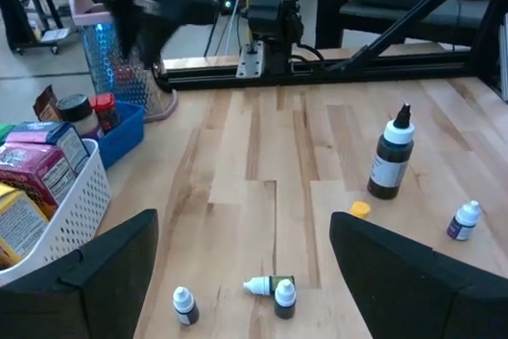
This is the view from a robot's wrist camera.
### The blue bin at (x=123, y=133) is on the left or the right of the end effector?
The blue bin at (x=123, y=133)? left.

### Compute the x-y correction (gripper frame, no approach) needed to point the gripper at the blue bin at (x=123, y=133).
Move 0.159 meters left and 0.059 meters down.

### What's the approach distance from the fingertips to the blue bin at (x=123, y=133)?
0.385 meters forward.

